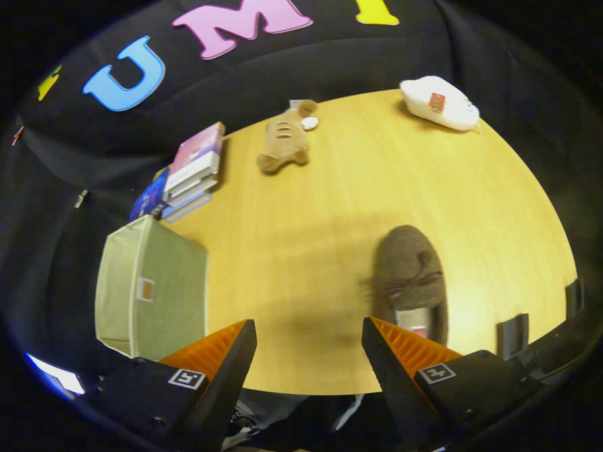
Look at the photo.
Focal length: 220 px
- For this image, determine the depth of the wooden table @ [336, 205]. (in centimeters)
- ~37.9 centimeters
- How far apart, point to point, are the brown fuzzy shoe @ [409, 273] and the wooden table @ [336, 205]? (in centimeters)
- ~19.8 centimeters
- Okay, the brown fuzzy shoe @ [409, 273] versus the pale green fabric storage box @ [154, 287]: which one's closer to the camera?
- the brown fuzzy shoe
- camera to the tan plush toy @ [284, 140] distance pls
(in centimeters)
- ~44.5 centimeters
